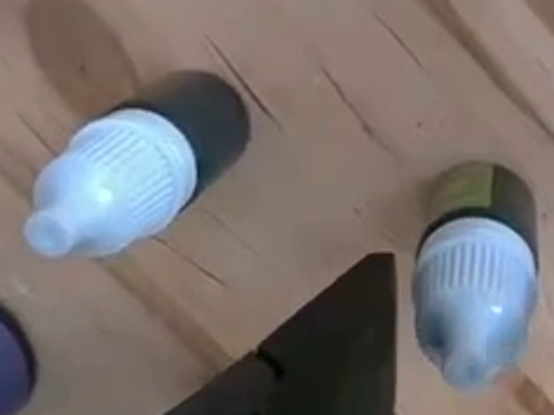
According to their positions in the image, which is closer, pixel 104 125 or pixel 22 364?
pixel 104 125

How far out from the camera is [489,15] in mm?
119

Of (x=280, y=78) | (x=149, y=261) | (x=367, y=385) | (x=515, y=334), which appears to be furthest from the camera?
(x=149, y=261)

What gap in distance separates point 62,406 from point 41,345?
1.5 centimetres

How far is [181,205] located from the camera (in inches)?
4.52

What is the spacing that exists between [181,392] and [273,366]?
9.6 cm

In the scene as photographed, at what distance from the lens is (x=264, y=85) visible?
0.439 feet

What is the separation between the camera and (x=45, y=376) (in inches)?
6.78

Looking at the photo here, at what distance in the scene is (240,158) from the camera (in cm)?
14.0

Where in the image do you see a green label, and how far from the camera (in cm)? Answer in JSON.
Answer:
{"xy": [473, 195], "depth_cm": 11.9}

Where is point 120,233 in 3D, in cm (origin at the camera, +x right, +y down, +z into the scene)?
(-1.9, 0.3, 10.4)

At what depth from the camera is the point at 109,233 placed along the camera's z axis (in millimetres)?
103

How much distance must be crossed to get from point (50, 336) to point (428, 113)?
0.299 feet

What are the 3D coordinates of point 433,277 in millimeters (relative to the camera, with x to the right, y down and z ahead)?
(22, 10, 104)

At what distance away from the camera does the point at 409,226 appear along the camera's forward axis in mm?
137

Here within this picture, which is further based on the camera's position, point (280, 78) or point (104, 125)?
point (280, 78)

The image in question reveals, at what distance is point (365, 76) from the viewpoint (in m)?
0.128

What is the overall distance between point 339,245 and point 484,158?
0.104ft
